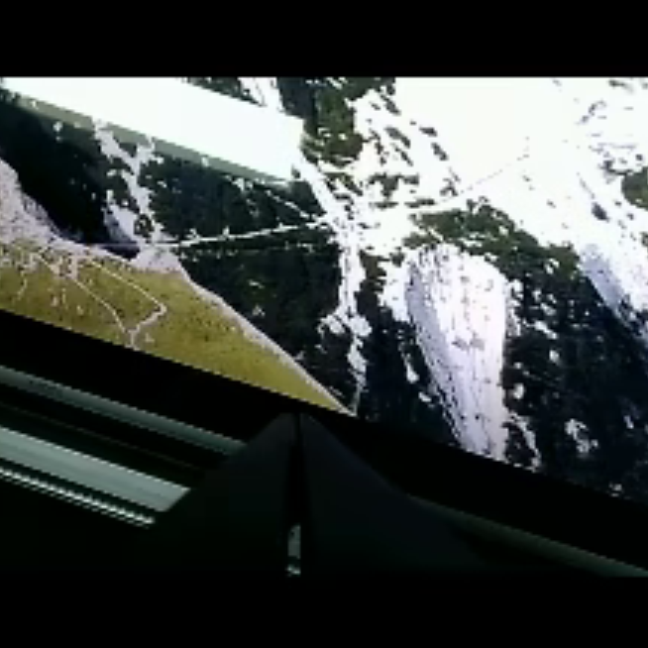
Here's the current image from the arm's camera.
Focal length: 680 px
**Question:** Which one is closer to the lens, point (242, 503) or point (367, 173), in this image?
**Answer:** point (242, 503)

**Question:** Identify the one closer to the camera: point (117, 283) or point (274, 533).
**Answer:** point (274, 533)

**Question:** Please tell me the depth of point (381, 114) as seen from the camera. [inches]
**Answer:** approximately 13.7 inches

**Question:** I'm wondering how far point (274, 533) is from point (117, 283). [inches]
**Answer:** approximately 11.7 inches

